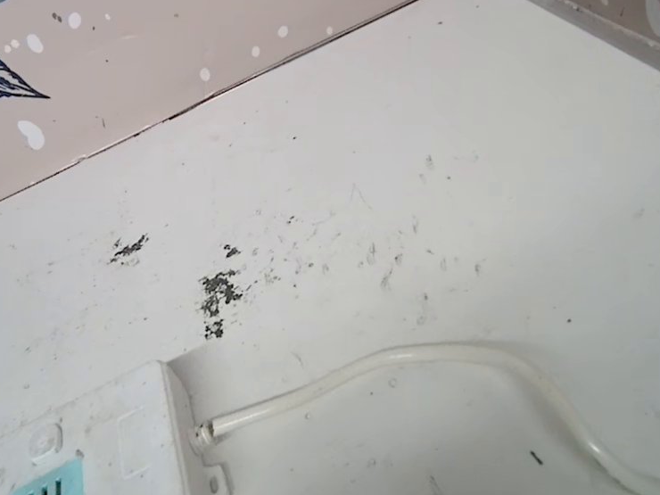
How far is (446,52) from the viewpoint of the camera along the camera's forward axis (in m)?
0.448

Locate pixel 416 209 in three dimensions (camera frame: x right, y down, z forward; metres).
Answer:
(0.046, -0.021, 0.344)

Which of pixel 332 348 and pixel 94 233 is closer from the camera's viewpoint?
pixel 332 348

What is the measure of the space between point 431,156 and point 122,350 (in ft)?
0.690

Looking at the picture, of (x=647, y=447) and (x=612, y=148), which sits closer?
(x=647, y=447)

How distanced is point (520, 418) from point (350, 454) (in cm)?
6.8

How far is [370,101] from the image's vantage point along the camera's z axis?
0.432 metres

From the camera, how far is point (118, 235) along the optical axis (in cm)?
40.7

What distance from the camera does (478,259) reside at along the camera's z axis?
30.9 centimetres

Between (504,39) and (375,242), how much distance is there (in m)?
0.193

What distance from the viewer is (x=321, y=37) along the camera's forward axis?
54.9 cm

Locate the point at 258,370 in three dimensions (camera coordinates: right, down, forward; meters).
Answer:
(-0.037, 0.056, 0.296)

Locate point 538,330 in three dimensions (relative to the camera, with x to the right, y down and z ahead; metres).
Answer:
(0.088, 0.033, 0.274)

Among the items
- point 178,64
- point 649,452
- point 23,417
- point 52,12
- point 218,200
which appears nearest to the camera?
point 649,452

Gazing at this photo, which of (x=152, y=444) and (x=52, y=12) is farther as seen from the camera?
(x=52, y=12)

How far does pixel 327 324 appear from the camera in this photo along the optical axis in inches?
12.02

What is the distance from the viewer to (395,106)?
0.419 meters

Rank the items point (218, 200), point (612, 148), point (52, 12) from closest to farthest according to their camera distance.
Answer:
point (612, 148)
point (218, 200)
point (52, 12)

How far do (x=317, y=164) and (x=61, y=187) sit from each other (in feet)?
0.741

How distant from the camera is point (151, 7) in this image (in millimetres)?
488

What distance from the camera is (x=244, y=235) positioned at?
14.55 inches

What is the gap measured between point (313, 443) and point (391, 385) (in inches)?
1.64

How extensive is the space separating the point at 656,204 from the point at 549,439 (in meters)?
0.128
